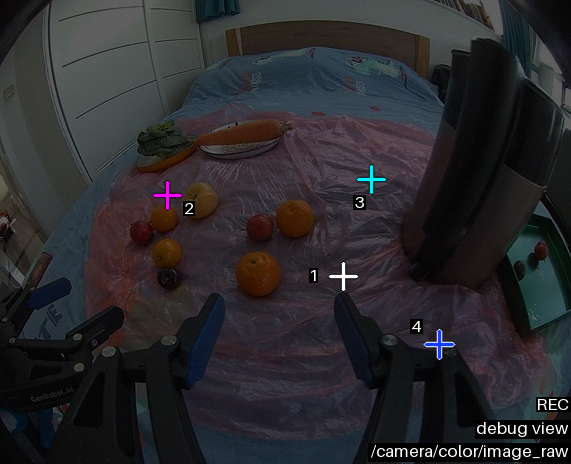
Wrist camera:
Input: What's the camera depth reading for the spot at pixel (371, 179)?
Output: 0.298 metres
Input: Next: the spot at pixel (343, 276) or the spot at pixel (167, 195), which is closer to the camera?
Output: the spot at pixel (343, 276)
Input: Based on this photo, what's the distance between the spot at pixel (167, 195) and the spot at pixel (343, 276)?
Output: 0.306 metres
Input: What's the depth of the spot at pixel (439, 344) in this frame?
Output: 0.144 metres
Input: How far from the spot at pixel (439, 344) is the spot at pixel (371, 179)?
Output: 0.242 metres
